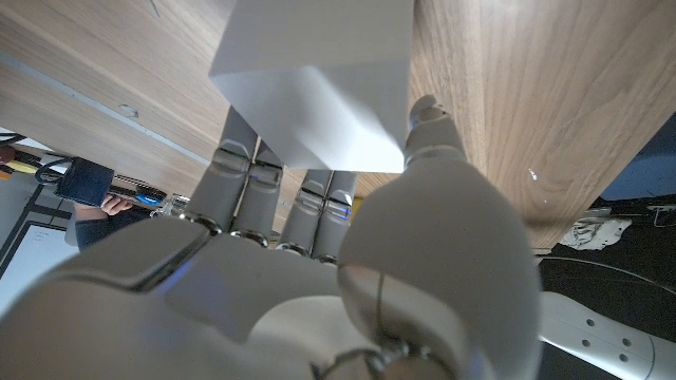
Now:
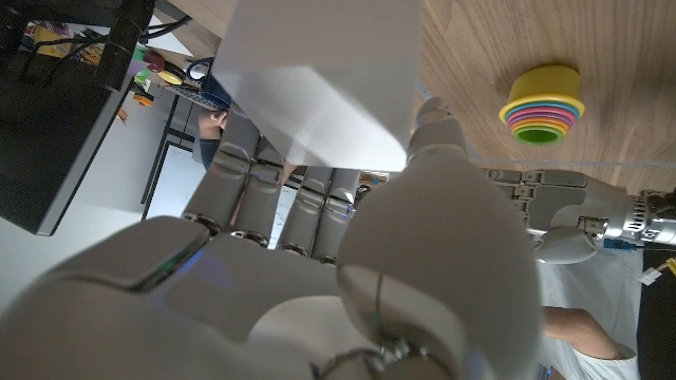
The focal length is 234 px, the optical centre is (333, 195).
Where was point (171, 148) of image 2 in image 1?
[34, 229]
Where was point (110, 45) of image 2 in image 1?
out of view
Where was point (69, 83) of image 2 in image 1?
out of view
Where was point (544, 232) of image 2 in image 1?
hidden
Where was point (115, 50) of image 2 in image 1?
out of view
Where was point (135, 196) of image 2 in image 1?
out of view
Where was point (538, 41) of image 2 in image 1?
hidden
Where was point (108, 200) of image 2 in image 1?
out of view
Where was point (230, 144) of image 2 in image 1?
moved
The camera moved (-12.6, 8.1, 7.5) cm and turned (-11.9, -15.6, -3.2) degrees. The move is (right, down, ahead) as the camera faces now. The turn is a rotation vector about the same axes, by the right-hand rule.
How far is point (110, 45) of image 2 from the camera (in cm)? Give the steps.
Match in image 1: out of view, so can't triangulate
Estimated depth: about 38.3 cm
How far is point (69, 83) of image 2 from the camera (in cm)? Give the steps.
Match in image 1: out of view, so can't triangulate
Estimated depth: about 53.2 cm
